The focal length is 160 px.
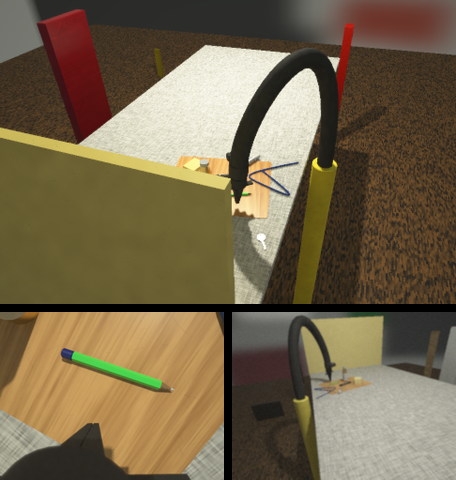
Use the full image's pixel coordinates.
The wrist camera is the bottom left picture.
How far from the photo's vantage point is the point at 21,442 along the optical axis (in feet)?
0.552

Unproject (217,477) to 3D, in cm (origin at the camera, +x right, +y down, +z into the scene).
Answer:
(10.9, 8.4, 16.2)

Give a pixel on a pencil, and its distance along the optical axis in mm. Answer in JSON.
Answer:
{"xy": [114, 369], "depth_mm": 136}

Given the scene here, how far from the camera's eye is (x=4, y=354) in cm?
14.8

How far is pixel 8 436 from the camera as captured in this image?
0.168 metres

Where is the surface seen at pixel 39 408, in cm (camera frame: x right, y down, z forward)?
(-7.2, 1.2, 15.7)

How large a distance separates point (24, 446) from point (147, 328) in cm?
17.2

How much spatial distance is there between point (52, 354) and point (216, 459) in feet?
0.625

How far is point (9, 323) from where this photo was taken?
0.142 metres

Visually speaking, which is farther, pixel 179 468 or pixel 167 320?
pixel 179 468

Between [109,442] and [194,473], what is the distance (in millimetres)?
95

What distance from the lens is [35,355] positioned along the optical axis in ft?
0.480

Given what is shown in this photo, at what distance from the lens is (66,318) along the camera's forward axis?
138mm

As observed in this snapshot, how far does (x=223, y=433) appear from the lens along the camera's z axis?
0.152m

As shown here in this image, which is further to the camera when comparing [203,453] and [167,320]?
[203,453]

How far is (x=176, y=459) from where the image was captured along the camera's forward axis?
0.520ft
